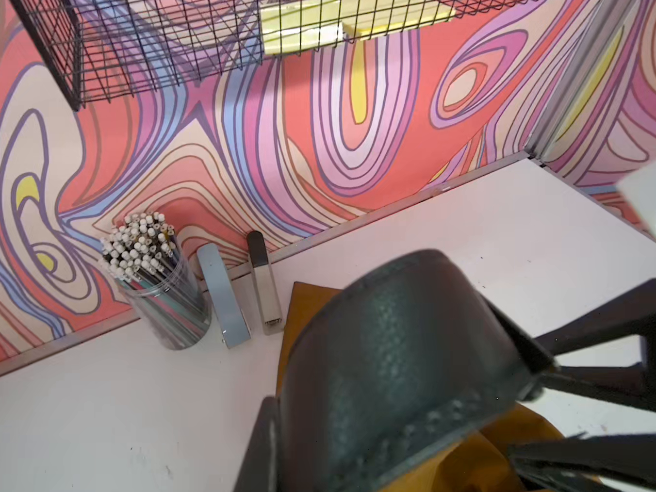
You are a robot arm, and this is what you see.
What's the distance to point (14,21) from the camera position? 240 millimetres
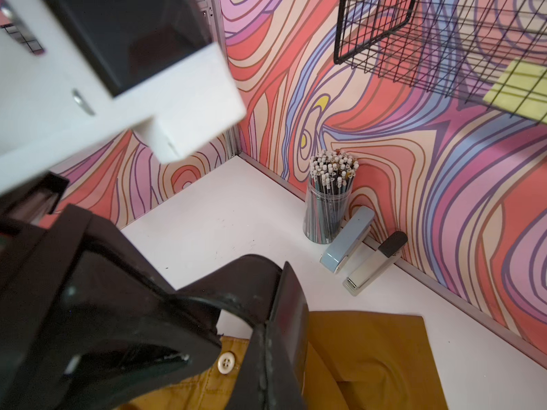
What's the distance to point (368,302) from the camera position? 447 millimetres
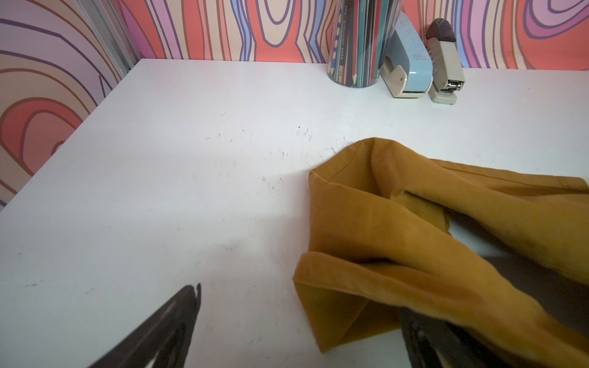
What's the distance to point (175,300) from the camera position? 81 millimetres
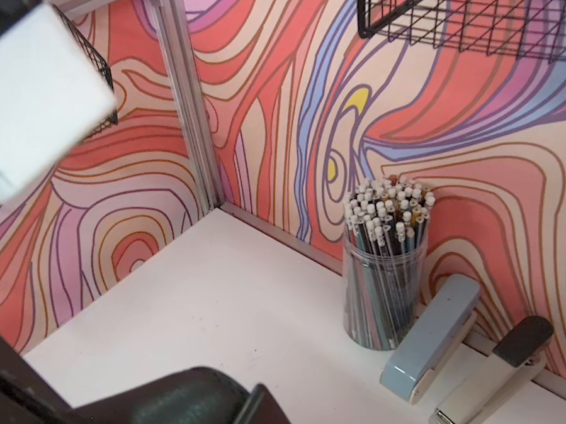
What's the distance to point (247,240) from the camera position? 723 millimetres
